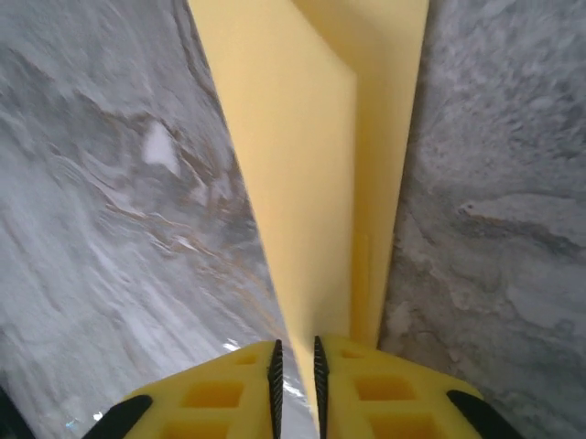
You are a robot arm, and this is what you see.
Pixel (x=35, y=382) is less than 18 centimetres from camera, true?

No

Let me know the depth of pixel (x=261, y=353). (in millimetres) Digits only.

77

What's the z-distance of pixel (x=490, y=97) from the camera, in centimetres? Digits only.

7.1

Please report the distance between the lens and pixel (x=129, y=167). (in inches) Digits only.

6.0

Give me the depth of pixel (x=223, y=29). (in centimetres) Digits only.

9.1

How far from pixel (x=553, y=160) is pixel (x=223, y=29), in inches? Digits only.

3.2

